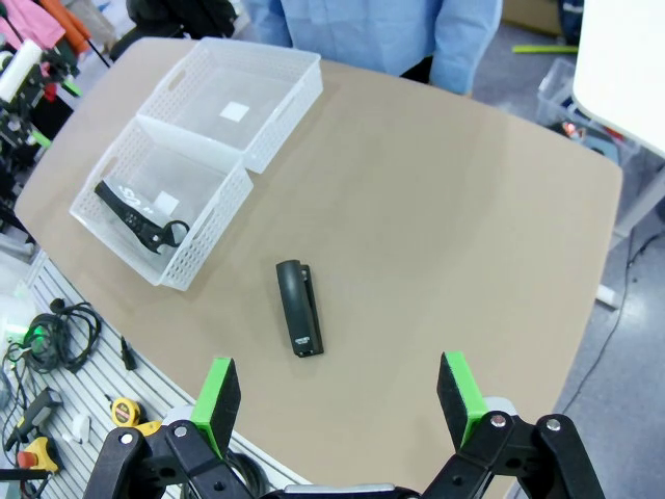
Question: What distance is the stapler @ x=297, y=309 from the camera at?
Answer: The stapler @ x=297, y=309 sits 43.9 cm from the camera.

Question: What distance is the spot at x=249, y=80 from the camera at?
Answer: The spot at x=249, y=80 sits 65.9 cm from the camera.

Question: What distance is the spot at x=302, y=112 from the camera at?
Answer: The spot at x=302, y=112 sits 59.1 cm from the camera.

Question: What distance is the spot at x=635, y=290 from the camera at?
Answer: The spot at x=635, y=290 sits 116.8 cm from the camera.

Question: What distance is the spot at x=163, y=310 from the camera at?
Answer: The spot at x=163, y=310 sits 52.8 cm from the camera.

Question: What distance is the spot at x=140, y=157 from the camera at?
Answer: The spot at x=140, y=157 sits 64.1 cm from the camera.

